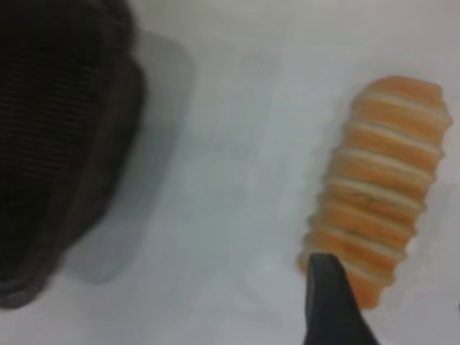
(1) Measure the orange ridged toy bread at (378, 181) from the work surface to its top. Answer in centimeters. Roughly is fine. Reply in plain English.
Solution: In this pose, the height of the orange ridged toy bread at (378, 181) is 4 cm.
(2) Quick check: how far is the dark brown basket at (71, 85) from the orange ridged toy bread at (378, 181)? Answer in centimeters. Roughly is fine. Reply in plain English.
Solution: The actual distance between the dark brown basket at (71, 85) and the orange ridged toy bread at (378, 181) is close to 26 cm.
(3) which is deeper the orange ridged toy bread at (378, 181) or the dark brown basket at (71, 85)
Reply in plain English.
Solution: Measured from the camera, the farther of the orange ridged toy bread at (378, 181) and the dark brown basket at (71, 85) is the dark brown basket.
